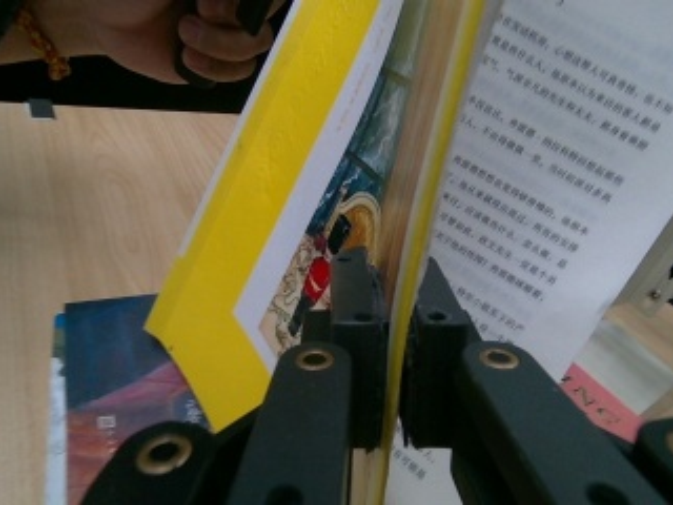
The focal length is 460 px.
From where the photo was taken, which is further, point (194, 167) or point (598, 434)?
point (194, 167)

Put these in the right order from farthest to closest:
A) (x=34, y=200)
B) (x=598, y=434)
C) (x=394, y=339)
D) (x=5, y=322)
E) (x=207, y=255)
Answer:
(x=34, y=200) → (x=5, y=322) → (x=207, y=255) → (x=394, y=339) → (x=598, y=434)

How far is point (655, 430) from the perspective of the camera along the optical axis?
0.181ft

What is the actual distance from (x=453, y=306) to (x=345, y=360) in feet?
0.078

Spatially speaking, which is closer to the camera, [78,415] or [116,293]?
[78,415]

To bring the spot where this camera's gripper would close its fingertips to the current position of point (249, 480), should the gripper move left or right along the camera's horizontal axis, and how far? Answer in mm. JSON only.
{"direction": "left", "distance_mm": 19}

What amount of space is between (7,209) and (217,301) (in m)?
0.239

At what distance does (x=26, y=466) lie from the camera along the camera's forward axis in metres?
0.193

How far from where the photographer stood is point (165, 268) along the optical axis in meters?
0.317

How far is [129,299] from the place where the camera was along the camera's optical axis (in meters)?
0.220

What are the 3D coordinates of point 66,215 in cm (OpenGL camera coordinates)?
(-19.9, 2.7, -33.7)

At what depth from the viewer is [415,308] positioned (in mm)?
80

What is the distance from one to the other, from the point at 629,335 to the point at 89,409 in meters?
0.410

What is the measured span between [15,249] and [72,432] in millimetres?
192

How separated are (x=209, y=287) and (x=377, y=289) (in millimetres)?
116

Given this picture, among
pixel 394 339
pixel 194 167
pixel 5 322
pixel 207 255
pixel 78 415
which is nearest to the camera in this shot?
pixel 394 339

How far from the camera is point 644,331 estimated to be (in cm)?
40.3

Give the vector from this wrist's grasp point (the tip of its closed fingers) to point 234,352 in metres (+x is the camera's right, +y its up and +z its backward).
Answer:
(-0.050, -0.032, -0.066)

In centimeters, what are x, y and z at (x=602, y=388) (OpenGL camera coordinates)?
(13.6, -6.9, -23.1)

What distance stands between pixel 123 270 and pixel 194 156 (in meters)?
0.191

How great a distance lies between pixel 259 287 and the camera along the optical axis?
0.573 feet

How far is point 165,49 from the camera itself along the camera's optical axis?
0.814ft

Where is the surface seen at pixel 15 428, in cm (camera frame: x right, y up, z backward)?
(-14.4, -7.9, -20.5)

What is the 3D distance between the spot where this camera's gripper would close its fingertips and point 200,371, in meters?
0.107

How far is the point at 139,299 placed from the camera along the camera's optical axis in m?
0.222

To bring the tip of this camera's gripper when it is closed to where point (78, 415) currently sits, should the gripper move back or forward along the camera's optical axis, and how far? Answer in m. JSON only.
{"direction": "forward", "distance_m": 0.052}

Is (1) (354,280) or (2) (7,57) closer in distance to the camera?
(1) (354,280)
